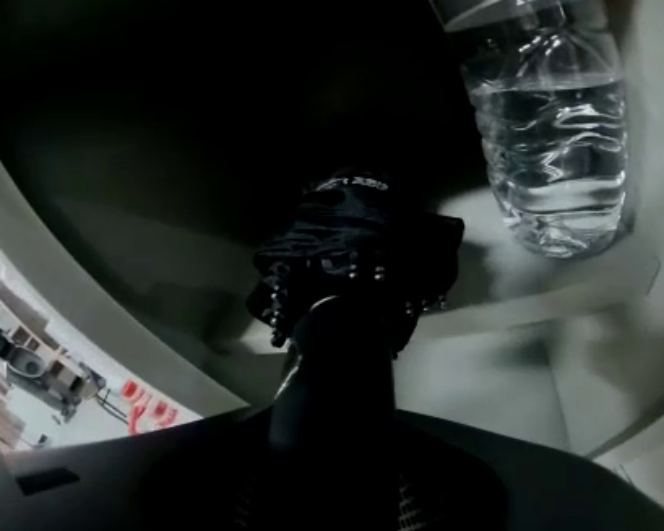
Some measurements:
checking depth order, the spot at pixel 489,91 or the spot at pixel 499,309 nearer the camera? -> spot at pixel 489,91
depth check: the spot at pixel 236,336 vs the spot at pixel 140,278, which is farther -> spot at pixel 236,336
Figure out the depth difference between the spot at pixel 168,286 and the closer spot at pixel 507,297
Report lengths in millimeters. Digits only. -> 34
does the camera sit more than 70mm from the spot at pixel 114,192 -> yes
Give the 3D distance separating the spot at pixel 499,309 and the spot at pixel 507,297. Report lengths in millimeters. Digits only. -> 7
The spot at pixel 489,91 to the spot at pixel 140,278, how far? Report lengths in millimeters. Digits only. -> 198
